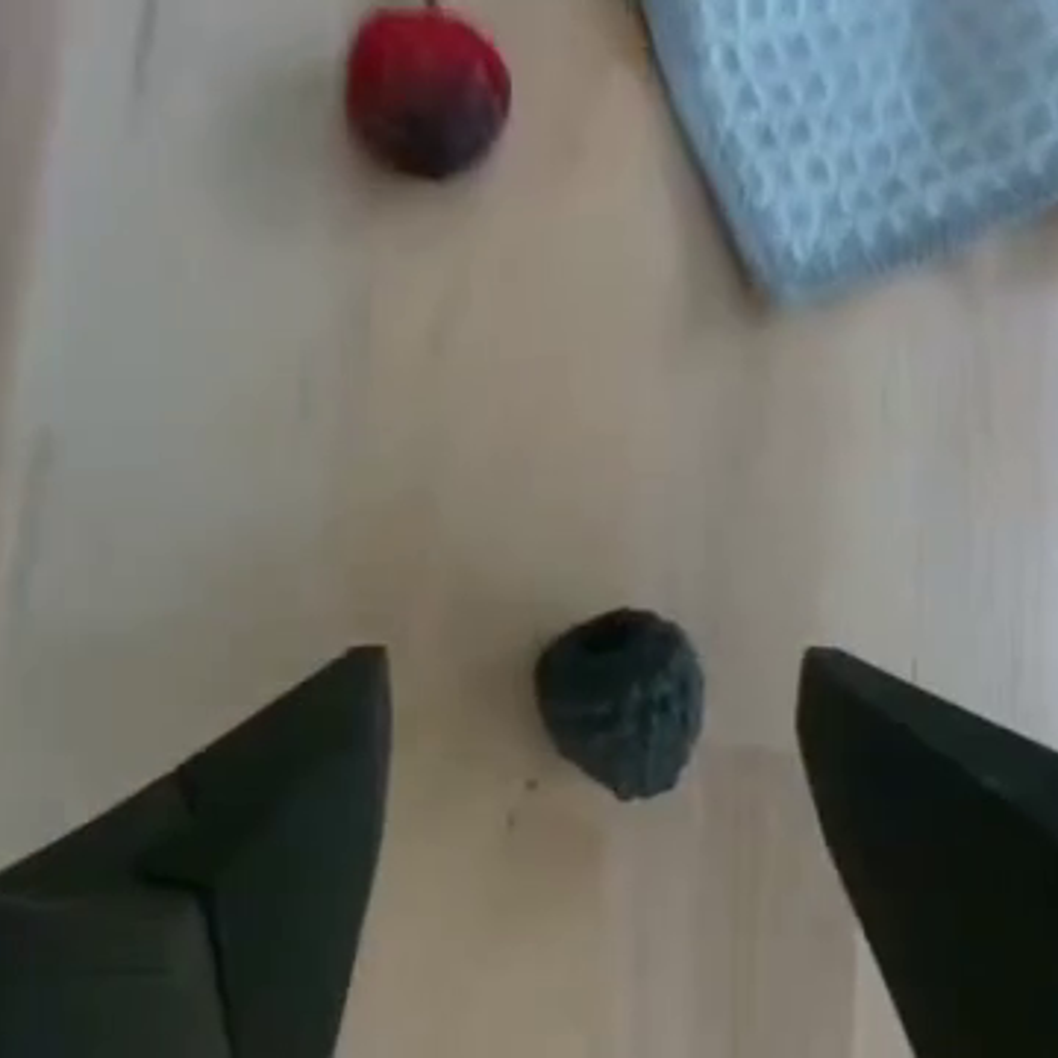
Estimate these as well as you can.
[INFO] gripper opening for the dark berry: 24 millimeters
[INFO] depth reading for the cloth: 168 millimeters
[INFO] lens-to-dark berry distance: 135 millimeters
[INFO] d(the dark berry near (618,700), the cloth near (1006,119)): 125 millimeters
